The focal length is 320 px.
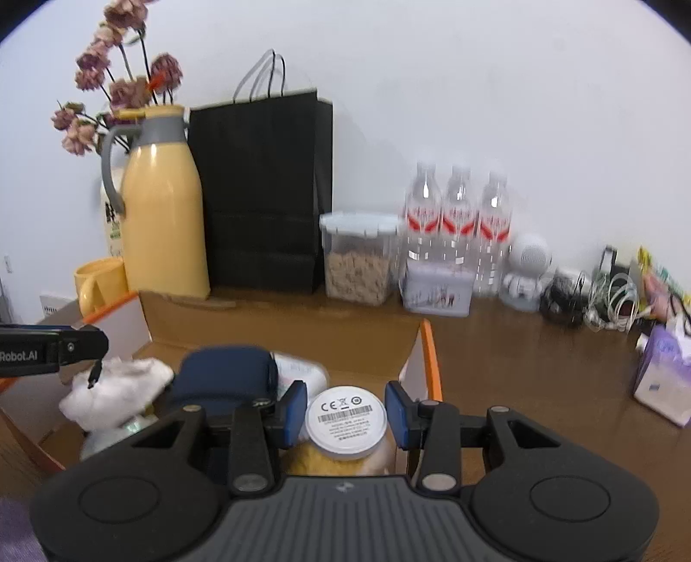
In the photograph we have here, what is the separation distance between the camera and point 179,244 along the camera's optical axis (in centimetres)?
40.9

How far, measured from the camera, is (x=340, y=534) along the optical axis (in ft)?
0.142

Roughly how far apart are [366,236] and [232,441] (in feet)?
1.303

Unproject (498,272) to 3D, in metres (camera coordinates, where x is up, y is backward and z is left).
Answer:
(0.070, -0.524, -0.270)

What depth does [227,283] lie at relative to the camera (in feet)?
1.769

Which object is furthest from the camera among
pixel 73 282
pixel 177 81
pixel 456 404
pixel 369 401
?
pixel 73 282

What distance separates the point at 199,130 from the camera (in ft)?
1.476

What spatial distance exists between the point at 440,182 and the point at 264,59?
1.377 feet

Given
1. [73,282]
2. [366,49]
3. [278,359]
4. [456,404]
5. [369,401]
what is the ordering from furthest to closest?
[73,282]
[366,49]
[456,404]
[278,359]
[369,401]

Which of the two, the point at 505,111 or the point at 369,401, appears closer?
the point at 369,401

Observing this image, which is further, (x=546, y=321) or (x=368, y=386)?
(x=546, y=321)

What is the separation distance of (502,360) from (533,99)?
47.3cm

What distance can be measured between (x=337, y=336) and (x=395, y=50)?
20.24 inches

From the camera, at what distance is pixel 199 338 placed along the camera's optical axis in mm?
333

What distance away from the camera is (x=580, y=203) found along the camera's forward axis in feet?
1.548

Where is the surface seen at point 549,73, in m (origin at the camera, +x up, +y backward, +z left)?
(0.444, -0.380, -0.378)

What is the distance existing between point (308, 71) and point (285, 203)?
0.278 meters

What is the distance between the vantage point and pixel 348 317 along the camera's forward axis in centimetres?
29.2

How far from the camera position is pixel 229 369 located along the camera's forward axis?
7.41 inches

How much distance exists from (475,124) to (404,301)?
1.125 feet

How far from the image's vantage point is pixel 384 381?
0.307 metres

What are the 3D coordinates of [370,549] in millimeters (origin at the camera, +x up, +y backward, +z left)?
(-37, -40, -4)

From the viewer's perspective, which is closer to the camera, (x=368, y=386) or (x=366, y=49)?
(x=368, y=386)
